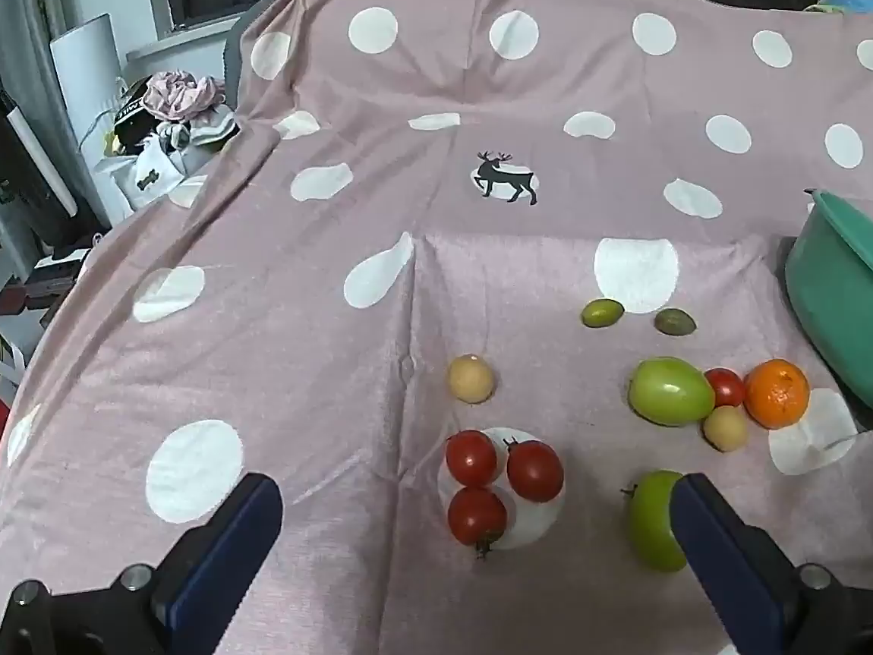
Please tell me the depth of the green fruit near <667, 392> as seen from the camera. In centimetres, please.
24.4 cm.

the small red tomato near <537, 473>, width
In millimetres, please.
28 mm wide.

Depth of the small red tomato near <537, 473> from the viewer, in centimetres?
I'd say 21.7 cm.

